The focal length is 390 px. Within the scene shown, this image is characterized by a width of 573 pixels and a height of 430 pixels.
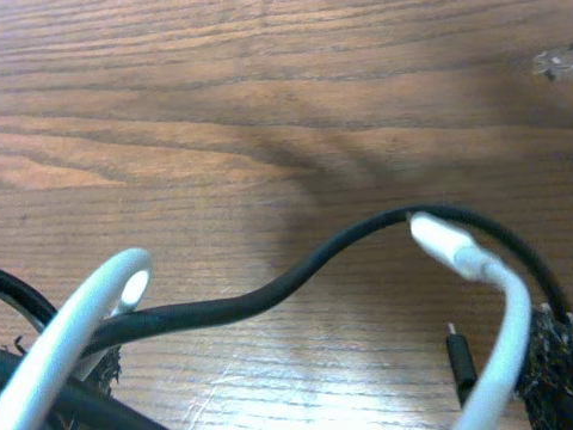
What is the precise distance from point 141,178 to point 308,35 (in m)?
0.11

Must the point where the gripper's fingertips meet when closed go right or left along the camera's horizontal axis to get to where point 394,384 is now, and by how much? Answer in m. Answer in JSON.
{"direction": "right", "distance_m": 0.038}

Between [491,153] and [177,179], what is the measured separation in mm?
148

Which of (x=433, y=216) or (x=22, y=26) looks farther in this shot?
(x=22, y=26)

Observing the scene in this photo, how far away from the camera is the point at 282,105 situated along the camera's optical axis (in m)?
0.19

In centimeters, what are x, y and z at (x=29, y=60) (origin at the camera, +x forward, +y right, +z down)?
(24.5, -15.9, -9.6)

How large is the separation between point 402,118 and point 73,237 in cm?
17.6

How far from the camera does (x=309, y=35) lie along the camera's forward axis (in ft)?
0.65

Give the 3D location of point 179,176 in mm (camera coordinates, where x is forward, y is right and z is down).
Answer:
(198, -54, -20)

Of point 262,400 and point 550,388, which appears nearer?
point 550,388

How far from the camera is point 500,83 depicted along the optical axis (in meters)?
0.17

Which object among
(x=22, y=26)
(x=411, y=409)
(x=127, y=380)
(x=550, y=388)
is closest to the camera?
(x=550, y=388)

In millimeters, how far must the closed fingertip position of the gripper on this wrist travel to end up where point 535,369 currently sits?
52

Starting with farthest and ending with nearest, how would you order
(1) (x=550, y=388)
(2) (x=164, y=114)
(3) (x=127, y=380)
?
(2) (x=164, y=114) → (3) (x=127, y=380) → (1) (x=550, y=388)

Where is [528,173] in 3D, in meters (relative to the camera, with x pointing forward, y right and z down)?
(0.155, 0.101, -0.017)

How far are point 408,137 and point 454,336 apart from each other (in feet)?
0.28

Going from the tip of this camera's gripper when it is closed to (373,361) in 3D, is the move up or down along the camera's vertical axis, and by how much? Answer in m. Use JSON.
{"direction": "down", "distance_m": 0.025}

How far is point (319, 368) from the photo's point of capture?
160 millimetres

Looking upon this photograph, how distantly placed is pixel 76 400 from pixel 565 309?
0.520 ft

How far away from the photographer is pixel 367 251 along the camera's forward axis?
0.17m

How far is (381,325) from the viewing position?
15.7 centimetres

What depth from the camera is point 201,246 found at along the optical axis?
0.611 ft

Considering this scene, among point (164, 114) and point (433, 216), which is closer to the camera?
point (433, 216)

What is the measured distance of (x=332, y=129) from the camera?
18.3 cm

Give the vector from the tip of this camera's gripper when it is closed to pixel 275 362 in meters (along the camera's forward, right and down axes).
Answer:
(0.070, -0.009, 0.028)

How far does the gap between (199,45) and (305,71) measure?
0.06 m

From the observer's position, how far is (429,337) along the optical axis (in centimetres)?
15.1
